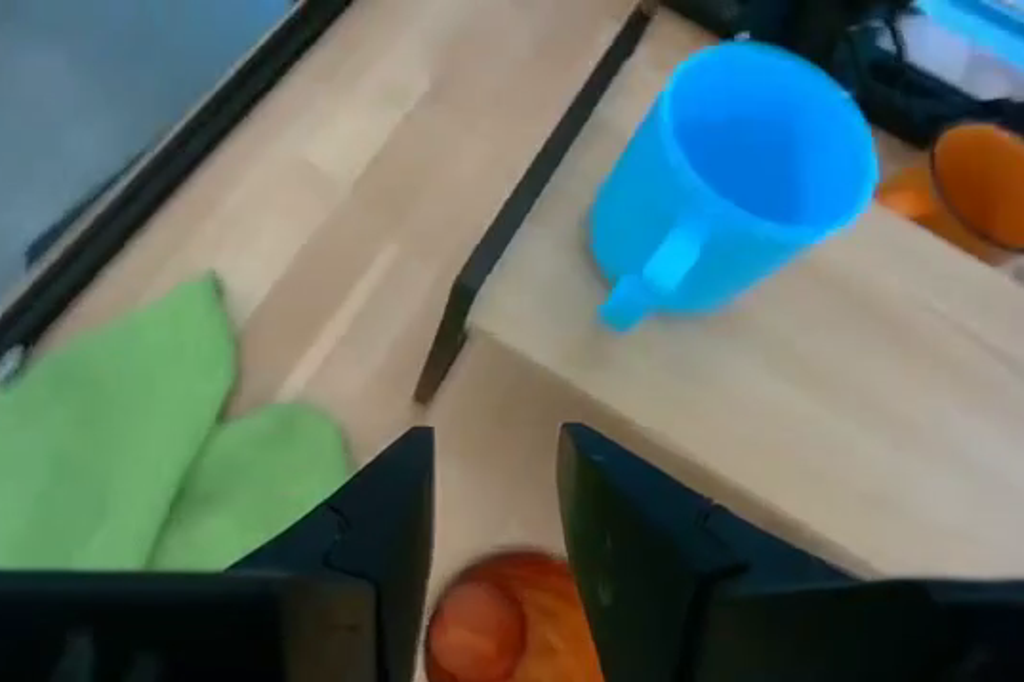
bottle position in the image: not in frame
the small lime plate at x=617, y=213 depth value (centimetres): no small lime plate in this image
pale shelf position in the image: x=792, y=399
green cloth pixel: x=105, y=458
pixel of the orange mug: x=984, y=181
